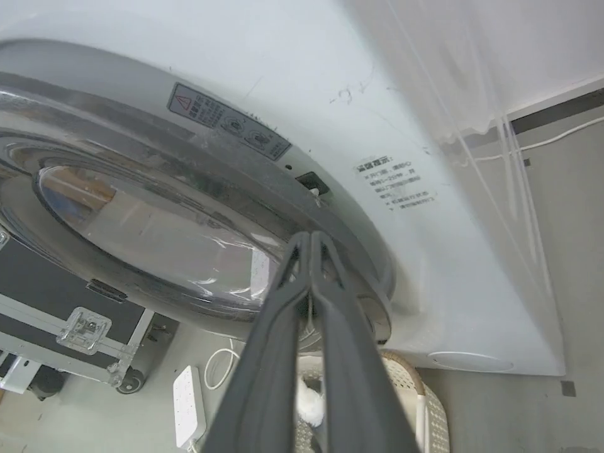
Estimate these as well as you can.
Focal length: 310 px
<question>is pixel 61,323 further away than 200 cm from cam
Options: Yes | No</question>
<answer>No</answer>
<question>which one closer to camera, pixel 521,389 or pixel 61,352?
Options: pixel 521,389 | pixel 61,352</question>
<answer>pixel 521,389</answer>
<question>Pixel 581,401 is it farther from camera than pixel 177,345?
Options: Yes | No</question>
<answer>No</answer>
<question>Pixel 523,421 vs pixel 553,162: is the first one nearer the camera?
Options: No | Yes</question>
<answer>Yes</answer>
